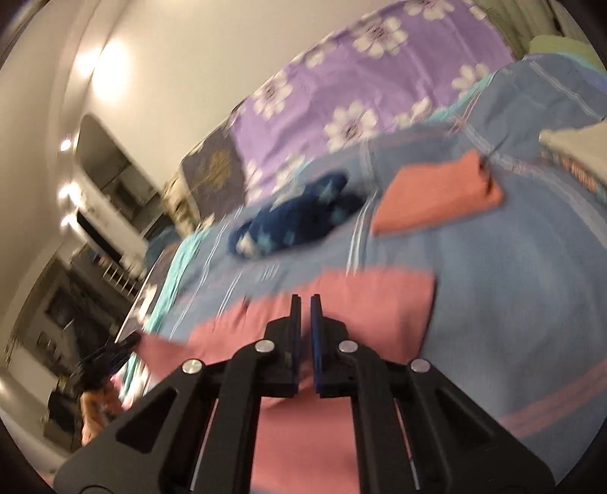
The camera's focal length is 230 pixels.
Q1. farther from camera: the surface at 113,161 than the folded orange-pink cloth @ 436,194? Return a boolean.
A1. True

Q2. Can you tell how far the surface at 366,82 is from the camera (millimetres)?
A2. 760 millimetres

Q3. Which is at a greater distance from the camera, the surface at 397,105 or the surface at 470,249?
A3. The surface at 397,105

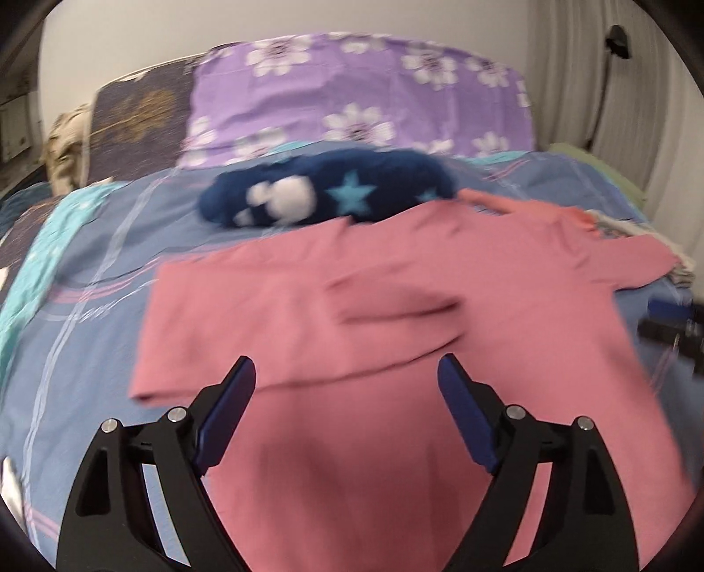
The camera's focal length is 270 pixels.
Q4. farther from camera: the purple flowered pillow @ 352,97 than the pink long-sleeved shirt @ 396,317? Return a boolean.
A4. True

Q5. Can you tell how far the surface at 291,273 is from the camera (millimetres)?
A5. 235 millimetres

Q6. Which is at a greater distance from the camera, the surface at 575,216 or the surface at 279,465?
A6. The surface at 575,216

